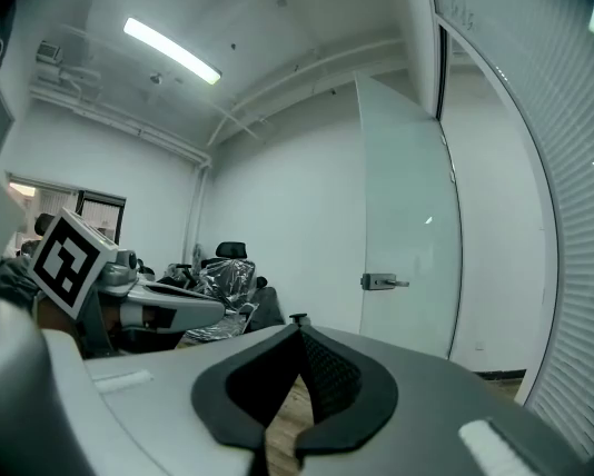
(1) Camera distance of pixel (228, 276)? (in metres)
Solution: 1.489 m or so.
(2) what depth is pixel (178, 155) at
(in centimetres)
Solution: 240.5 cm or so.
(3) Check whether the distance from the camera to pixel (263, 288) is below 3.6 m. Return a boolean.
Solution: True
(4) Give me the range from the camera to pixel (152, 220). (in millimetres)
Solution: It's 2116 mm away.
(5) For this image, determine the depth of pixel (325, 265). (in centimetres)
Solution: It's 162.7 cm away.
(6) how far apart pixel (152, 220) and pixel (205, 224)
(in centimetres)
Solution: I'd say 86.1 cm.
